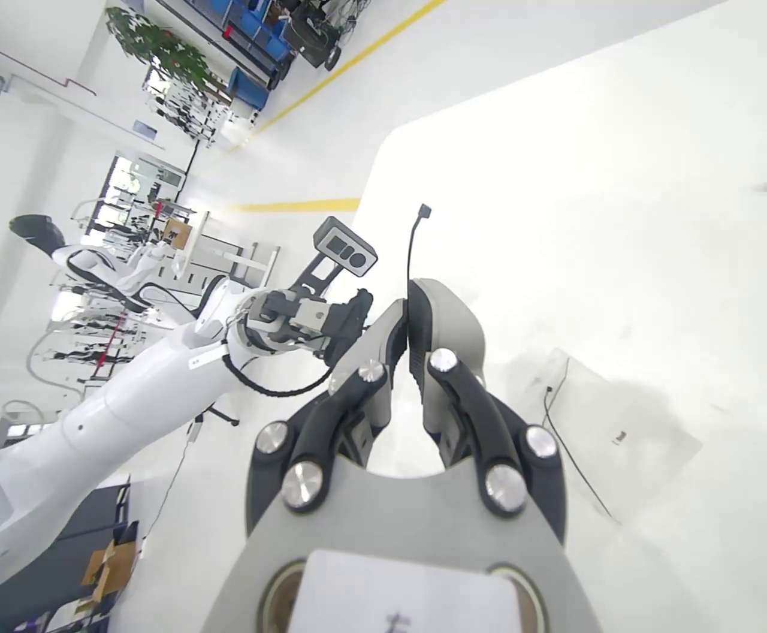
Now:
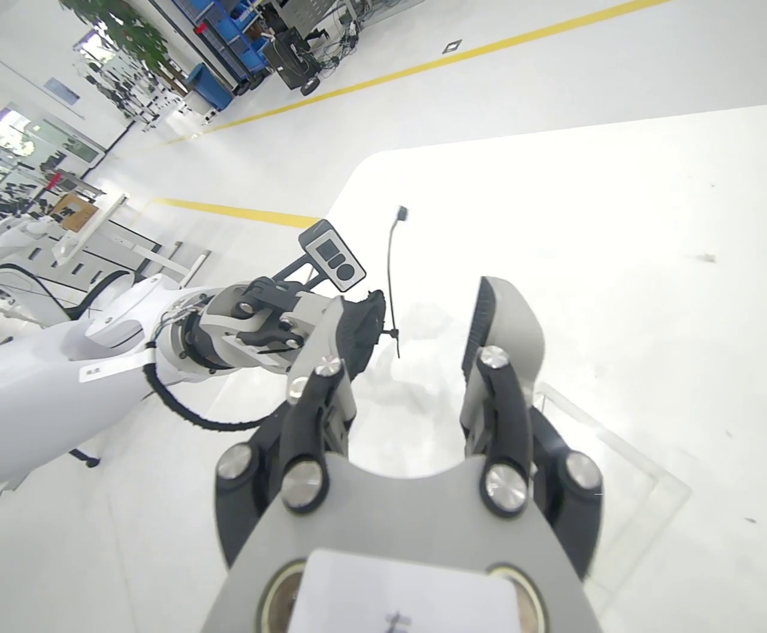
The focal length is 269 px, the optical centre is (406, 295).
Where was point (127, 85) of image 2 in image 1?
[186, 108]
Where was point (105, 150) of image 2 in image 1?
[185, 172]
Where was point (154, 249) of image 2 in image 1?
[238, 253]
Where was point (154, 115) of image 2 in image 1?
[212, 130]
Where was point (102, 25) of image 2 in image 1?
[156, 60]
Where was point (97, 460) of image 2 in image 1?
[237, 421]
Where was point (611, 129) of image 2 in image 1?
[649, 41]
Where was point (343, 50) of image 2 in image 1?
[357, 6]
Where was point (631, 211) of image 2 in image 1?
[671, 145]
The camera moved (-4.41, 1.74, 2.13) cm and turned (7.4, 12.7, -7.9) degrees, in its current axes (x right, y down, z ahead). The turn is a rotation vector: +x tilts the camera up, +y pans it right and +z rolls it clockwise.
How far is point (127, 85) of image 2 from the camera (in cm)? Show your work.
Match in image 1: (186, 108)
Lens distortion: small
Without the rotation = (186, 108) rotated by (-7.4, -12.7, 7.9) degrees = (126, 87)
Shift in y = 87 - 85 = 2 px, too small to triangulate
Depth: about 423.6 cm
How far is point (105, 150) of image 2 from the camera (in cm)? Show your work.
Match in image 1: (185, 172)
Lens distortion: small
Without the rotation = (185, 172) rotated by (-7.4, -12.7, 7.9) degrees = (104, 151)
Shift in x = 104 - 105 = -1 px, too small to triangulate
Depth: about 470.2 cm
